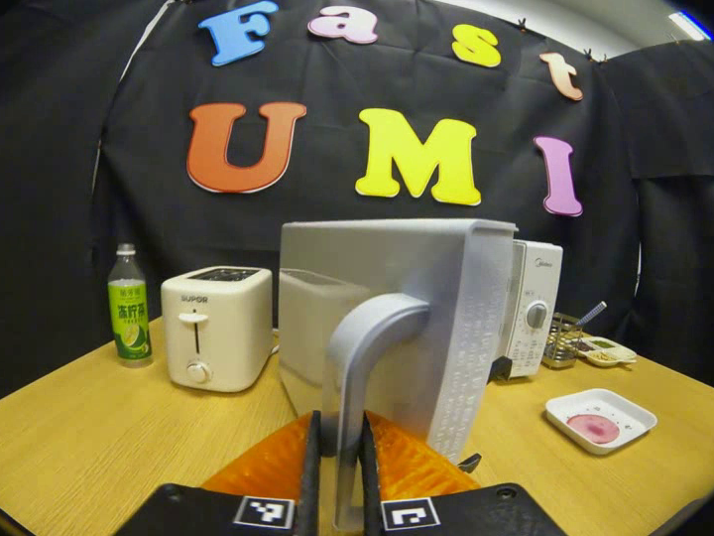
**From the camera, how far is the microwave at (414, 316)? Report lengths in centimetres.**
12.1

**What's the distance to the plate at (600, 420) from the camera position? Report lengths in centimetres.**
27.9

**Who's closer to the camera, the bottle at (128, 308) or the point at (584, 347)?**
bottle at (128, 308)

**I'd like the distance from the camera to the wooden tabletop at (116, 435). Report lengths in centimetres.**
20.9

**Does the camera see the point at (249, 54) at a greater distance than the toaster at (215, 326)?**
yes

